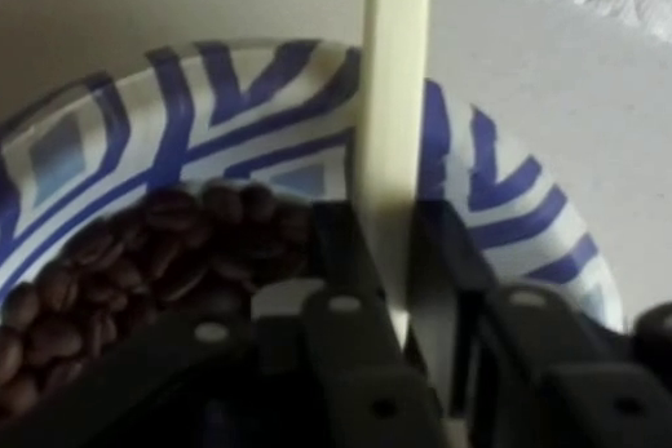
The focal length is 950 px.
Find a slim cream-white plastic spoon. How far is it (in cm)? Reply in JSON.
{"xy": [394, 74], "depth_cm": 15.2}
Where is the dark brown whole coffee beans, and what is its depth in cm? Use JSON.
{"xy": [132, 271], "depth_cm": 17.6}
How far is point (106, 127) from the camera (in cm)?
14.8
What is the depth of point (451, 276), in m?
0.14
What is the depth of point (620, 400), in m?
0.10
